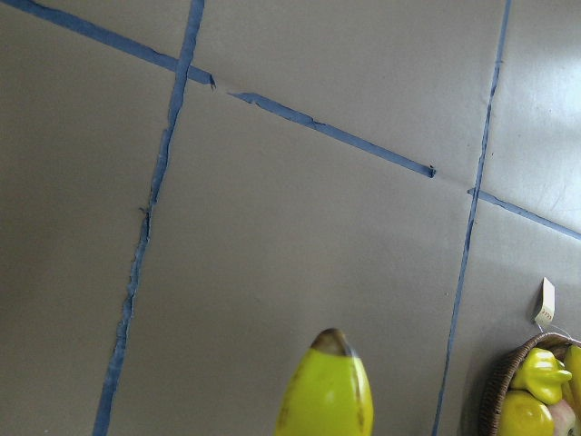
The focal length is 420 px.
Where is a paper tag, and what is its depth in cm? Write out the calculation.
Location: (543, 318)
Opposite edges: (542, 325), (551, 283)
Span in the image = sqrt((551 - 542)**2 + (325 - 283)**2) = 43 px
Actual span ~ 6.8 cm
Distance = focal length * actual span / span in the image = 420 * 6.8 / 43 = 66.4 cm
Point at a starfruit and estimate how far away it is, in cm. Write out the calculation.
Location: (539, 374)
Opposite edges: (521, 365), (561, 384)
Span in the image = sqrt((561 - 521)**2 + (384 - 365)**2) = 44 px
Actual span ~ 5.6 cm
Distance = focal length * actual span / span in the image = 420 * 5.6 / 44 = 53.5 cm
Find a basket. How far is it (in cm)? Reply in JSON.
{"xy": [556, 342], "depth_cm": 60.8}
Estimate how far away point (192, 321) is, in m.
0.33
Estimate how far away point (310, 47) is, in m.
0.38
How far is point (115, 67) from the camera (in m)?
0.29
